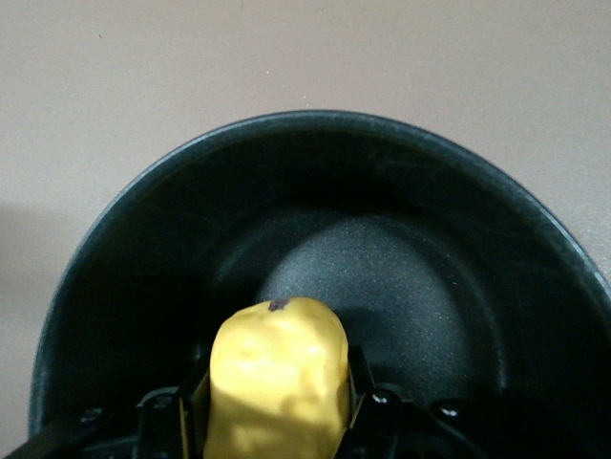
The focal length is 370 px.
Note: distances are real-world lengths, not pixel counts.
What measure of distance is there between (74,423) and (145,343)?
0.173 feet

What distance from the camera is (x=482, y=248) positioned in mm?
140

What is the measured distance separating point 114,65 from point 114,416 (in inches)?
8.42

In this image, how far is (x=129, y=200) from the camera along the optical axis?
0.12 meters

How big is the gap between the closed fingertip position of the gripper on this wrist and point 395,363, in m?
0.05

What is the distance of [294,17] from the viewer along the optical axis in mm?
209

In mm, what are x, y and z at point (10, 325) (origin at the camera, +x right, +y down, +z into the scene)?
(-181, 58, 223)

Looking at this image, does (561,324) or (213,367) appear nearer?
(561,324)

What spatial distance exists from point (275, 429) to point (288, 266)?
3.22 inches

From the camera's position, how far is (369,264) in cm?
17.8

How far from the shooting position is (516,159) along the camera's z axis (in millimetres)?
172

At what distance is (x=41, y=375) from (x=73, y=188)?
14.8cm

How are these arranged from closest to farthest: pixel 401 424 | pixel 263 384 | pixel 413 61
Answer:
pixel 401 424, pixel 263 384, pixel 413 61

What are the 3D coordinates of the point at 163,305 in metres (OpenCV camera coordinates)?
(-0.063, 0.032, 0.160)

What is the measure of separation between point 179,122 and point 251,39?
0.210 feet

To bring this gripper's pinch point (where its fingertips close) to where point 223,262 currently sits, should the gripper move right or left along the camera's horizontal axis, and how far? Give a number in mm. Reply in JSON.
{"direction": "left", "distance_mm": 31}

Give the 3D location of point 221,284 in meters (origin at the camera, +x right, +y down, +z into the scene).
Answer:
(-0.043, 0.027, 0.185)

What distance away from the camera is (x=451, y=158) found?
96 millimetres

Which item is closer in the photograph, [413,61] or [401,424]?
[401,424]

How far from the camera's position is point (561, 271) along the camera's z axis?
92 millimetres

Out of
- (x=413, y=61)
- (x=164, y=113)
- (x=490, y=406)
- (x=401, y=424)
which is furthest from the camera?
(x=164, y=113)

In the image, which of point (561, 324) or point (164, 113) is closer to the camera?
point (561, 324)

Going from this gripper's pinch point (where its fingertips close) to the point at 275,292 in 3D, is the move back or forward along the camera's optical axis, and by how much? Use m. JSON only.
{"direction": "forward", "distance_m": 0.023}

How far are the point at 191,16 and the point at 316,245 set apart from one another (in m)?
0.16

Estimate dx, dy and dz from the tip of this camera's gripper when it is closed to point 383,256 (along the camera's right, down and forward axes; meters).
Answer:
(0.047, -0.047, 0.013)

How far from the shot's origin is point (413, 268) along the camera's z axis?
173 mm

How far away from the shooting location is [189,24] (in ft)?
0.74
